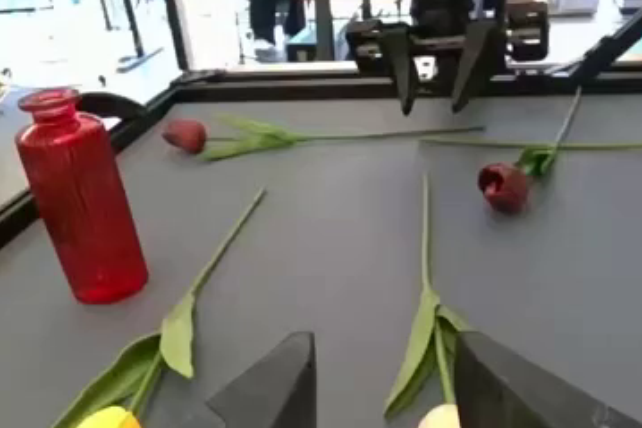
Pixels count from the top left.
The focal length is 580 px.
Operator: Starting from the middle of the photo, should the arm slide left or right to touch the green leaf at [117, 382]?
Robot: Left.
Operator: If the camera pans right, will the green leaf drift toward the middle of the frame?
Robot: No.
